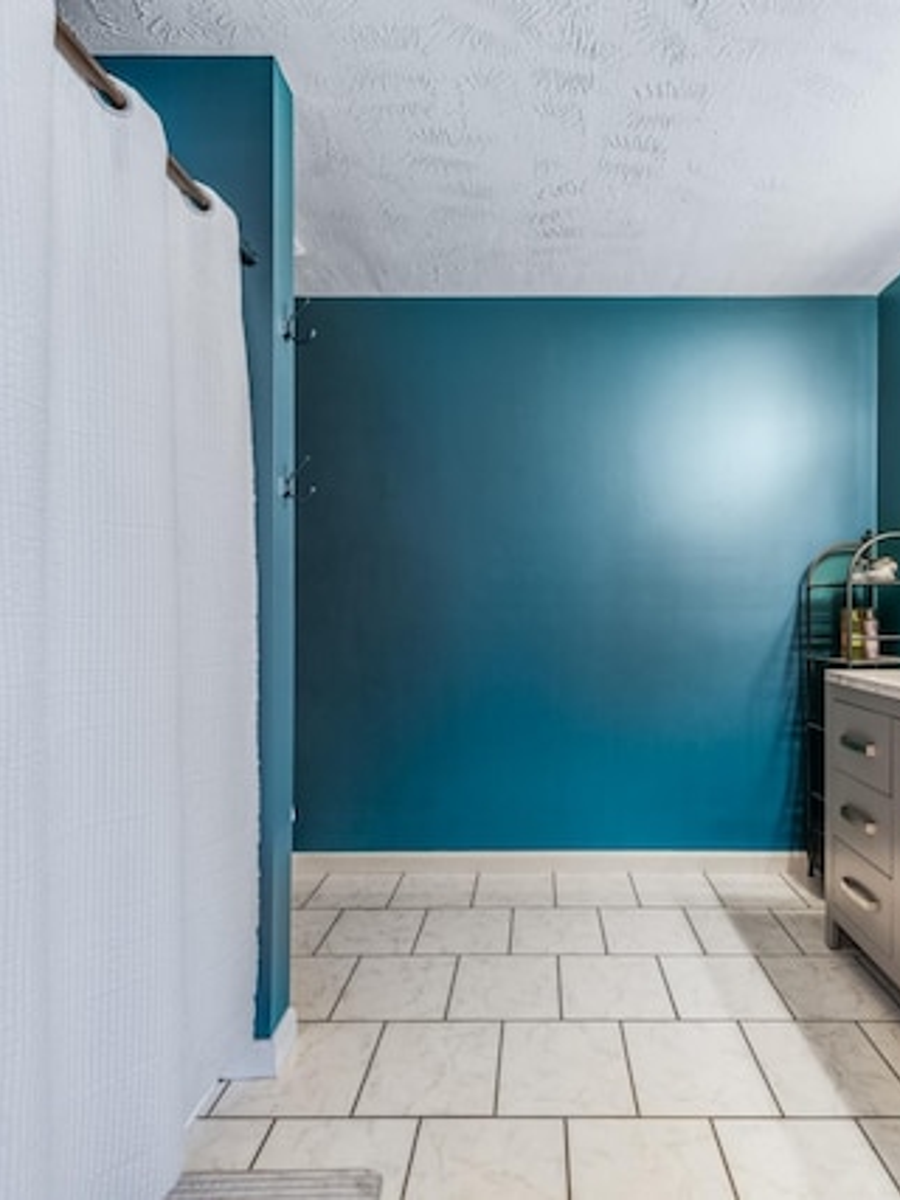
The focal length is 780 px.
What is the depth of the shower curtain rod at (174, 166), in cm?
112.3
